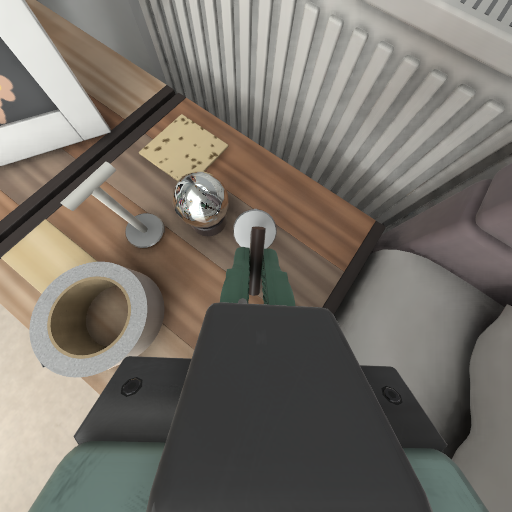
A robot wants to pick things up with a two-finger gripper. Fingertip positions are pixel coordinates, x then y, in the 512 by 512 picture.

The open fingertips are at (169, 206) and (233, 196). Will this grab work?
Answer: Yes

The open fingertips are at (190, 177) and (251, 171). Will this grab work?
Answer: No

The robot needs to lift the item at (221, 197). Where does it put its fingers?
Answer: [[167, 215], [236, 192]]

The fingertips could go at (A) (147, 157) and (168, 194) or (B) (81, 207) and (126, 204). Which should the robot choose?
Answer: B

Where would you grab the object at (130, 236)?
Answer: [[78, 227], [136, 176]]

